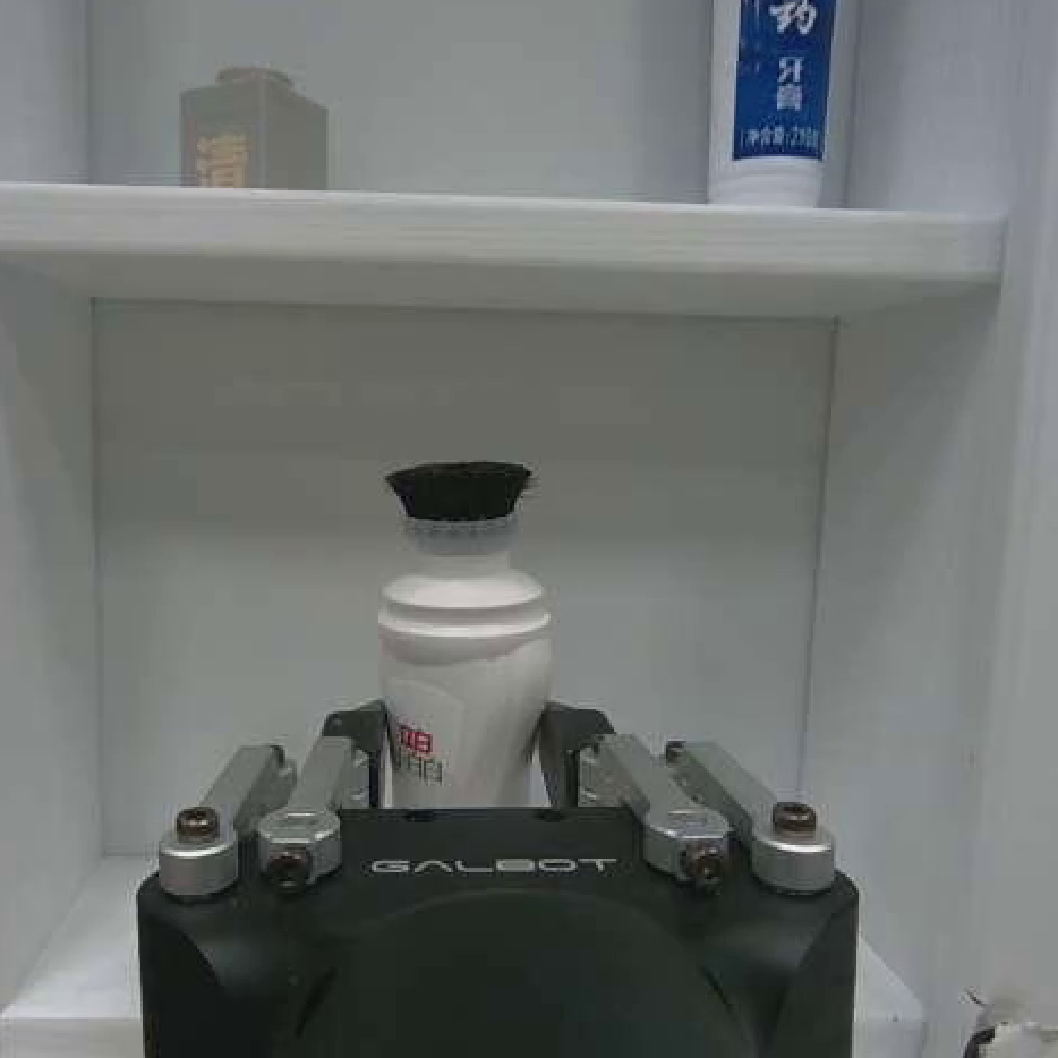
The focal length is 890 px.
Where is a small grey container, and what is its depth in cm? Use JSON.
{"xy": [250, 130], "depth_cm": 25.8}
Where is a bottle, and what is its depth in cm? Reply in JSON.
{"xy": [463, 621], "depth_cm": 18.8}
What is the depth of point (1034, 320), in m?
0.22
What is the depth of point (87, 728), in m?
0.32
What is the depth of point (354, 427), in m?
0.33
